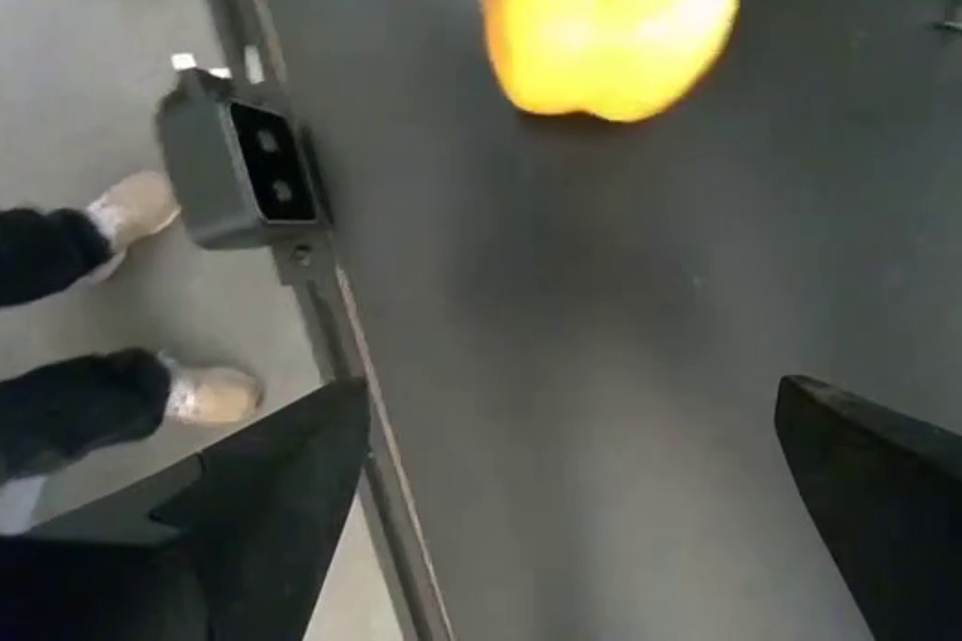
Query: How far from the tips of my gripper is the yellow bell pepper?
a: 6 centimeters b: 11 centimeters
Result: b
